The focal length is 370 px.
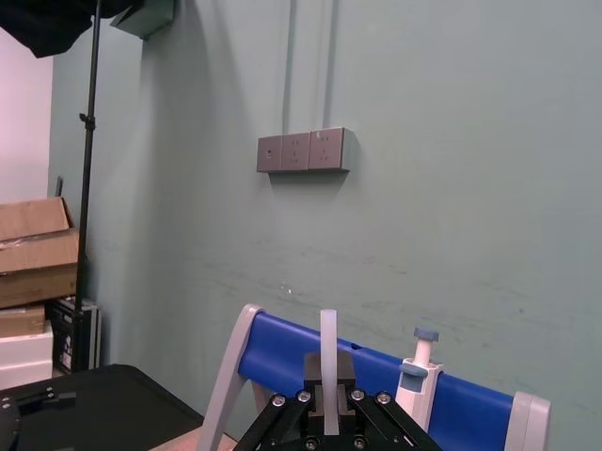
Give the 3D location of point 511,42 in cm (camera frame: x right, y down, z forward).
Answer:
(33.5, -30.7, 59.5)

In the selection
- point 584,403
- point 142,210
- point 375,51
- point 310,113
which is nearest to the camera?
point 584,403

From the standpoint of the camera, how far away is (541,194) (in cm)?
56.4

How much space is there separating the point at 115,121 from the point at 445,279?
1.529 metres

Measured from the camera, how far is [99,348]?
5.256 ft

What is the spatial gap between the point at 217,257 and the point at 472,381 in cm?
73.7

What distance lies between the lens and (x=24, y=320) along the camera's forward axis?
4.831ft

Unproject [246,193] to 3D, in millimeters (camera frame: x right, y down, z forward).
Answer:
(-157, -105, 1008)

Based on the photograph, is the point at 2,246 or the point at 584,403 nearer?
the point at 584,403

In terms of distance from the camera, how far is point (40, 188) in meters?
2.217

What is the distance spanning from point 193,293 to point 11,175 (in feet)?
5.597

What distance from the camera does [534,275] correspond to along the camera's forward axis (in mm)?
566

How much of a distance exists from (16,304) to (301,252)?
4.552 feet

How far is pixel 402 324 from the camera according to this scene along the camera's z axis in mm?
706

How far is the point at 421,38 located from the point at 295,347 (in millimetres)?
624

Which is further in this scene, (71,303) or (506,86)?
(71,303)

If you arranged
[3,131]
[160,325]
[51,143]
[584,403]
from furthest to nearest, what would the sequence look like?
[51,143]
[3,131]
[160,325]
[584,403]

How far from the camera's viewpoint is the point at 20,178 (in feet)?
6.998

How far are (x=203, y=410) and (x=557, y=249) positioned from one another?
1.038 metres

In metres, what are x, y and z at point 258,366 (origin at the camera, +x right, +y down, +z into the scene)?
(-0.049, 0.142, 0.386)

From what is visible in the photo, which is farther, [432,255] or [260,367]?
[432,255]

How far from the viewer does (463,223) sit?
637mm

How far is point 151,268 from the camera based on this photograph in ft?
4.428
